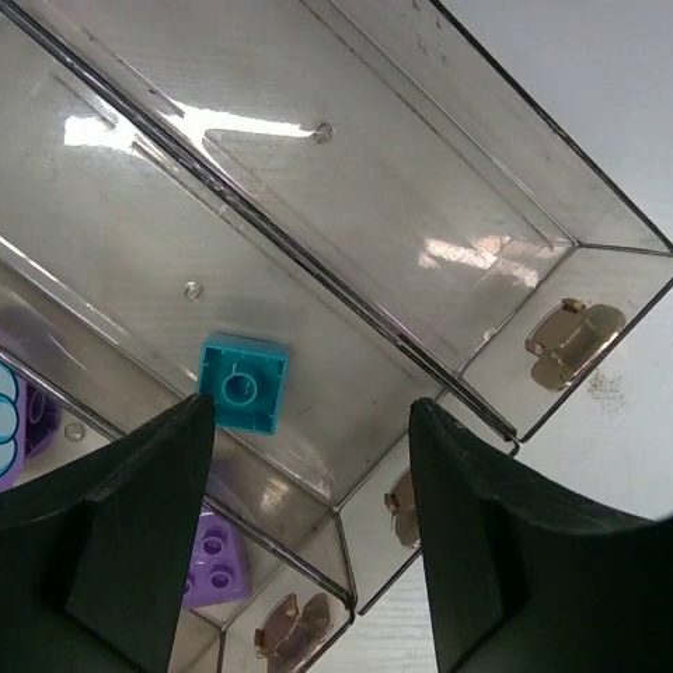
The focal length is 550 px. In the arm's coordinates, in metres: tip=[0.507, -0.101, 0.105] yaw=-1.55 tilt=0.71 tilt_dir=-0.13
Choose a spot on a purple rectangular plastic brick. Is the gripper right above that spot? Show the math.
Purple rectangular plastic brick: pixel (219, 574)
Where the gripper would land: (292, 363)
Offset right in the image ≈ -0.030 m
Offset up in the image ≈ -0.086 m
Image right, in the arm's axes = (cos(yaw), sin(yaw)) = (cos(-1.55), sin(-1.55)) = (0.021, -1.000)
Image up, in the arm's axes = (-sin(yaw), cos(yaw)) = (1.000, 0.021)
Move = offset right × image right + offset up × image up = -0.030 × (0.021, -1.000) + (-0.086) × (1.000, 0.021) = (-0.087, 0.028) m
Target = tip + move = (0.507, -0.101) + (-0.087, 0.028) = (0.420, -0.073) m
Length of the move = √((-0.087)² + 0.028²) = 0.091 m
Lined up (within 0.02 m)? 0.091 ≥ 0.02, so no
